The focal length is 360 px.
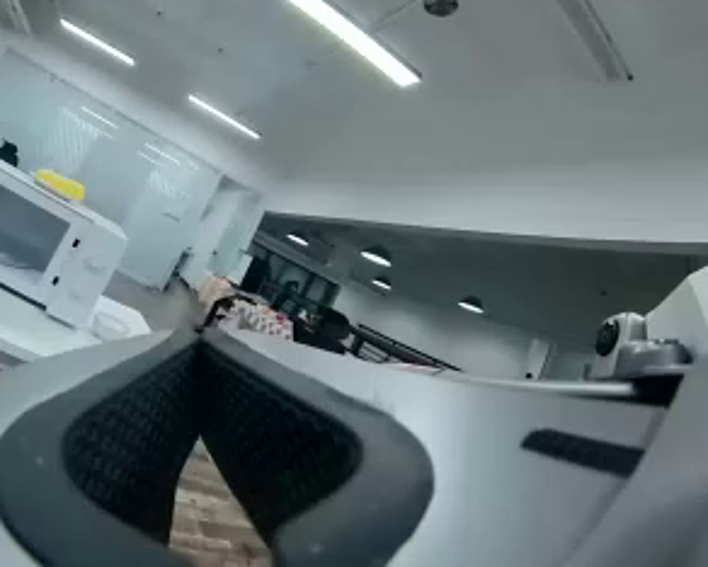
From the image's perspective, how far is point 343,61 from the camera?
155.40 inches

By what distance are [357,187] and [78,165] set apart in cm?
419.9

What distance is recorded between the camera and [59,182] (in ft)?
2.21

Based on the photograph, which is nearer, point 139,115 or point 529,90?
point 529,90

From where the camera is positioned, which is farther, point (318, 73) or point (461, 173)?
point (318, 73)

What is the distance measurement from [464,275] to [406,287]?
1.05 m

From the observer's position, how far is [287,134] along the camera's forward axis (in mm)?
6118

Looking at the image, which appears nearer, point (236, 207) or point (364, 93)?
point (364, 93)

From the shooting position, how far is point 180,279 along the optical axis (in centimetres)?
568.8

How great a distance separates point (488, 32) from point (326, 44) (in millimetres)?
1816

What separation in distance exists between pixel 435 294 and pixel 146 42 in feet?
22.70

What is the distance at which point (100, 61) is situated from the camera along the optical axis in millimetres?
4047

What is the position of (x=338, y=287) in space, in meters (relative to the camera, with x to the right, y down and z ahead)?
(-0.272, 0.070, 6.908)

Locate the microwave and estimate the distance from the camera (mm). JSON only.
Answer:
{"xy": [18, 228], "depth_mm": 718}

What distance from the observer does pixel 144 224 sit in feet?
16.65

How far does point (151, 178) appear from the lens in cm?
500.0

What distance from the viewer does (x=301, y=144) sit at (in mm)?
6176

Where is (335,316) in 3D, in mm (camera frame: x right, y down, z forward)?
(-108, 202, 2412)
